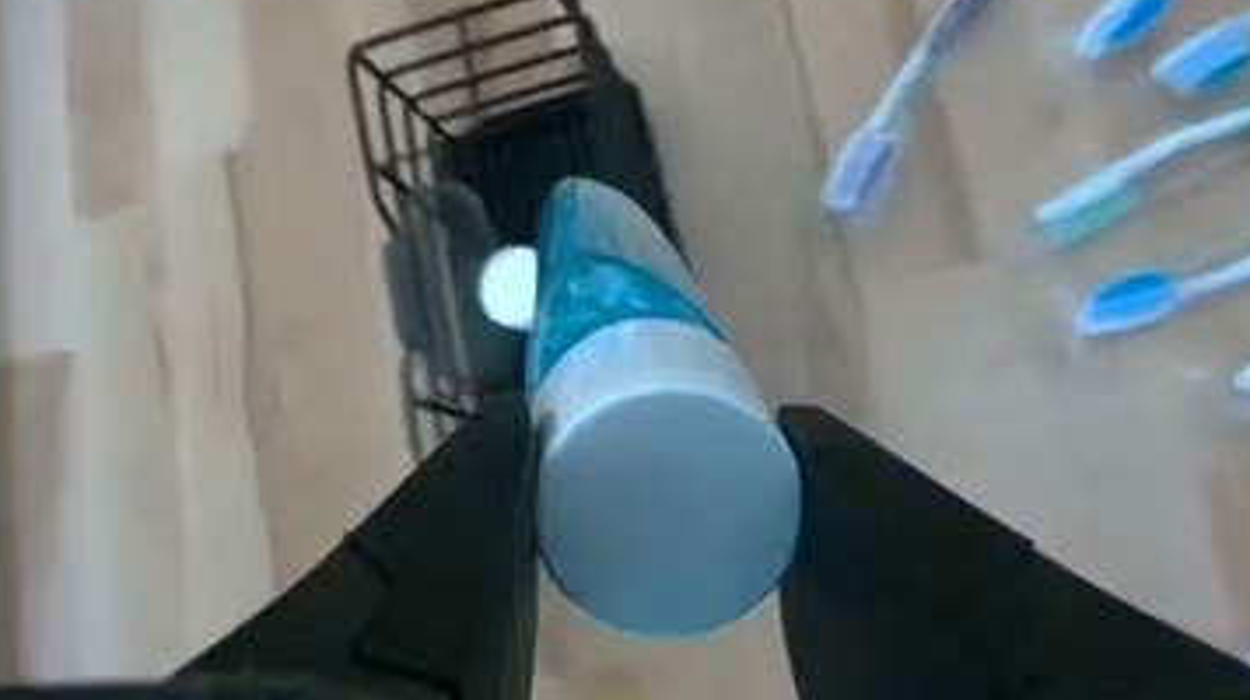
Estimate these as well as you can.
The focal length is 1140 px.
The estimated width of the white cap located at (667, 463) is 21 millimetres.
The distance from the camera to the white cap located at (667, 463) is 90 millimetres.
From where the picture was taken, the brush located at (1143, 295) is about 327 millimetres away.
